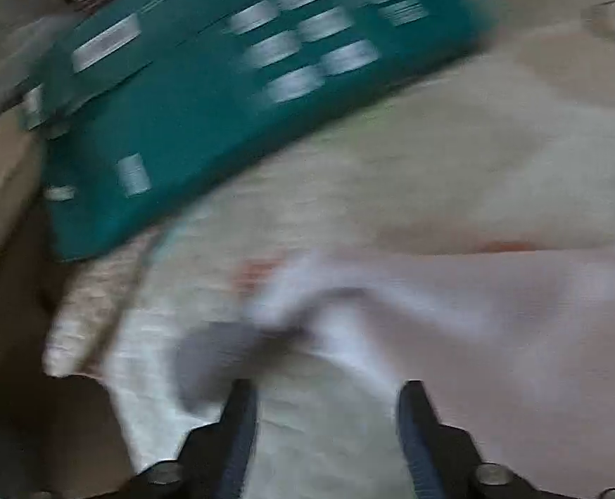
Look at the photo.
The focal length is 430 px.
> Tell me how far into the scene the quilt at (580,160) sits, measured from the camera. Give it in m.
0.207 metres
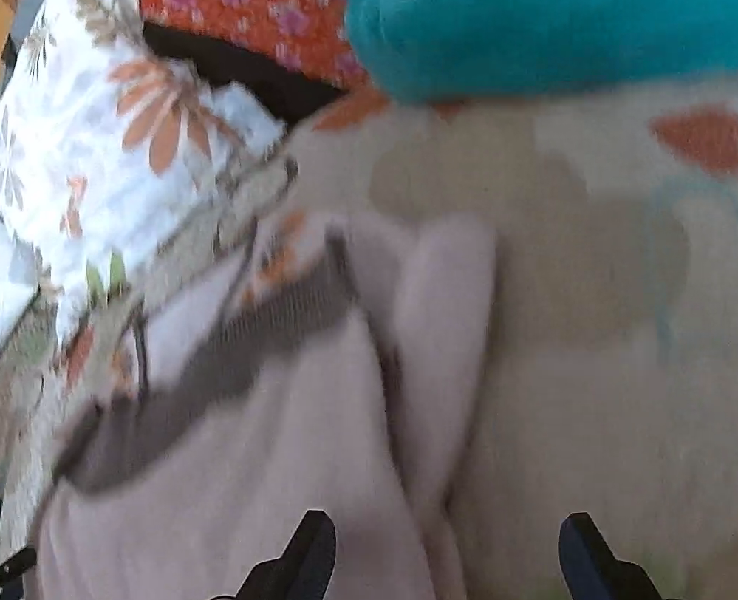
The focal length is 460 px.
> Tell me how far into the scene the spot at pixel (152,240) sits, measured from the camera. Give it in m.
0.475 metres
